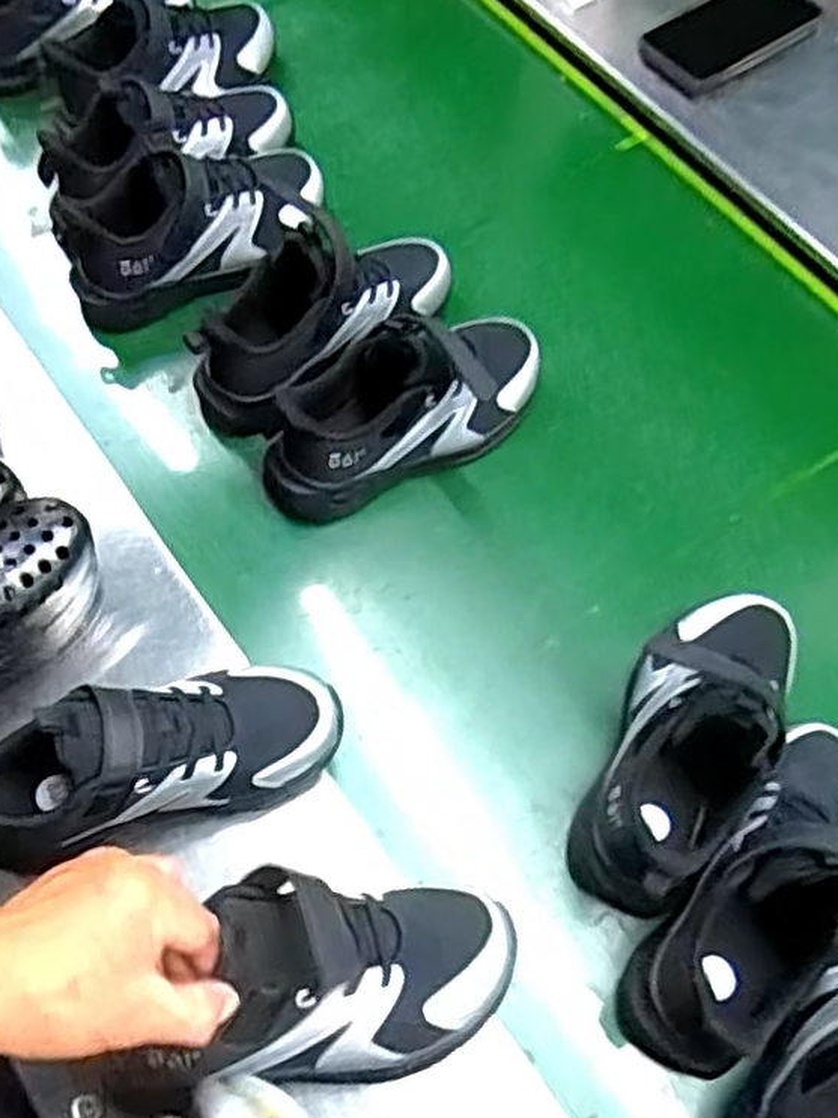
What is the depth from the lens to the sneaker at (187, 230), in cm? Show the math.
Opposite edges: (71, 285), (321, 173)
True span across the view ≈ 21.4 cm
Span in the image = sqrt((321 - 71)^2 + (285 - 173)^2) = 274 px
Focal length ≈ 930 px
Depth = focal length * true span / span in the image = 930 * 21.4 / 274 = 72.6 cm
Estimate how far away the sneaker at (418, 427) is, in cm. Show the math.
Opposite edges: (261, 474), (540, 348)
True span across the view ≈ 21.6 cm
Span in the image = sqrt((540 - 261)^2 + (474 - 348)^2) = 306 px
Depth = focal length * true span / span in the image = 930 * 21.6 / 306 = 65.6 cm
